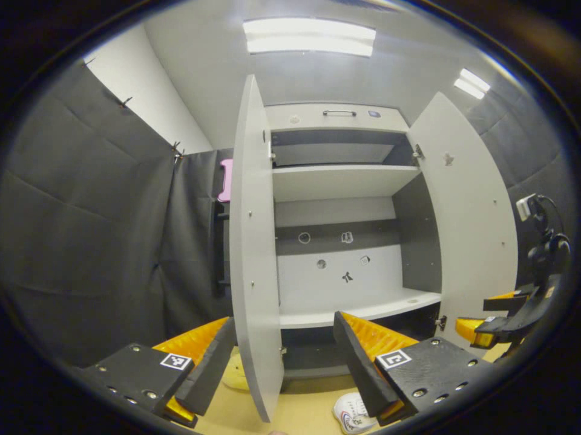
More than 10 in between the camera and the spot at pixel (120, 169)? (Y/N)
Y
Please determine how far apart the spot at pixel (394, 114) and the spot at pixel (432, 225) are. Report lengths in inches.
That's roughly 20.0 in.
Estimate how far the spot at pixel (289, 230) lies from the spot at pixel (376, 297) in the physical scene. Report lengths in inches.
Best guess: 17.3 in.
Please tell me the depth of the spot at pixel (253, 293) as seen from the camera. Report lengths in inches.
9.0 in or so.
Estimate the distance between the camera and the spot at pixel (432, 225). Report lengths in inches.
18.8 in or so.
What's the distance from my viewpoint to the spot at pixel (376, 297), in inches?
I'd say 23.9 in.
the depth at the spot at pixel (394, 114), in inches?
It's 23.2 in away.
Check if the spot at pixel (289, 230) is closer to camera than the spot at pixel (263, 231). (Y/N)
N
